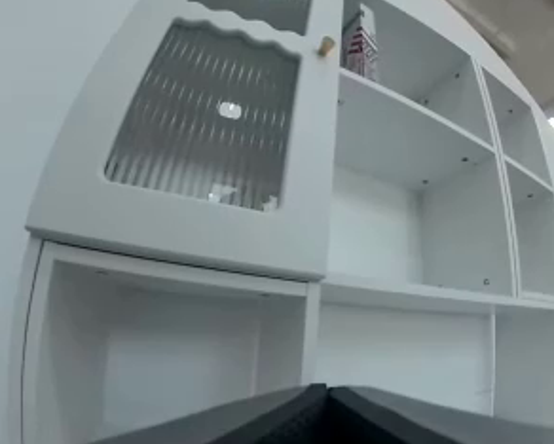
Prompt: Check whether the distance from the camera to point [412, 42] exceeds 300 millimeters.
A: No B: Yes
Response: B

Prompt: What's the straight distance from point [460, 148] over to point [412, 42]?
A: 211 millimeters B: 327 millimeters
Response: B

Prompt: What's the depth to point [484, 111]?
A: 134 millimeters B: 66 millimeters C: 270 millimeters D: 545 millimeters
Response: D

Prompt: what depth is point [429, 71] at
A: 455 millimeters B: 1039 millimeters C: 688 millimeters D: 1568 millimeters
Response: C

Prompt: How far away from the viewer does point [460, 148] sit?
A: 519 millimeters B: 921 millimeters
Response: A

Prompt: Point [152, 408] farther than point [224, 414] by?
A: 553 millimeters B: 128 millimeters C: 208 millimeters D: 339 millimeters
Response: D

Prompt: Distance of point [181, 217] from camera < 600 millimeters?
A: No B: Yes
Response: B

Prompt: Distance of point [484, 111] relative to point [224, 414]?
A: 382 millimeters B: 752 millimeters
Response: B

